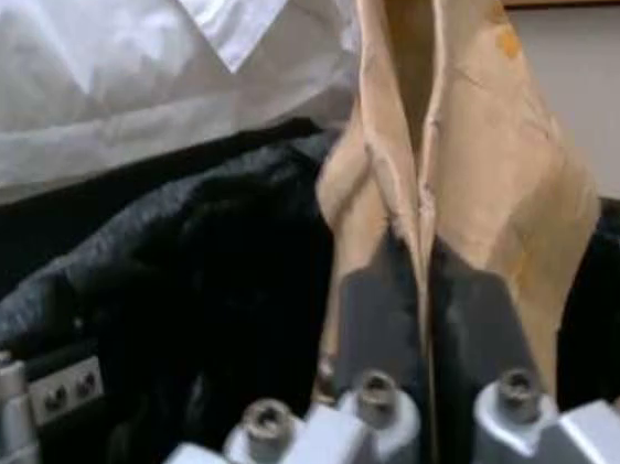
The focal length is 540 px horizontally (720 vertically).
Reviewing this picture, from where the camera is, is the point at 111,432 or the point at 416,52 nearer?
the point at 416,52

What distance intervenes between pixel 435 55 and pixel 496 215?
39 mm

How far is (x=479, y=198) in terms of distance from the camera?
144 millimetres

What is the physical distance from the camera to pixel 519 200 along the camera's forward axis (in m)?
0.14

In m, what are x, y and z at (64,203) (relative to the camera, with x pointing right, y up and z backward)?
(-0.242, 0.020, -0.563)

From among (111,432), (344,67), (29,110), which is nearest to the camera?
(111,432)

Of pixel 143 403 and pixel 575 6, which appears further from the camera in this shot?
pixel 575 6

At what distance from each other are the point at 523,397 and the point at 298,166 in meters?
0.15

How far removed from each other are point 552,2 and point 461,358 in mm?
539

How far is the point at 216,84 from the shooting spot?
1.998 ft

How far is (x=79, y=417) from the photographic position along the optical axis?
0.596 feet

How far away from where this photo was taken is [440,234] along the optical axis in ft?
0.46

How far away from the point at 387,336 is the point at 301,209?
0.13 metres

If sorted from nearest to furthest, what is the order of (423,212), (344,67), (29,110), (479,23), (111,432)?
1. (423,212)
2. (479,23)
3. (111,432)
4. (29,110)
5. (344,67)

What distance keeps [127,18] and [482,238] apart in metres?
0.49

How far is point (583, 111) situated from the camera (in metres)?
0.55

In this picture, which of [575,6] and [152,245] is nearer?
[152,245]

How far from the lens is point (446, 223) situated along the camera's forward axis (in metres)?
0.14

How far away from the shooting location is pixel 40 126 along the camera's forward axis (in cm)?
51.4

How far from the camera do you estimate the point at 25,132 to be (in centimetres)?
50.8

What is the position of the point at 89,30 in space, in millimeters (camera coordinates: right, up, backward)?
(-203, 140, -529)

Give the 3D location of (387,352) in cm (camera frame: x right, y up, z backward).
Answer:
(1.5, -1.8, -10.3)

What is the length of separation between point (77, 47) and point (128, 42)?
48 millimetres
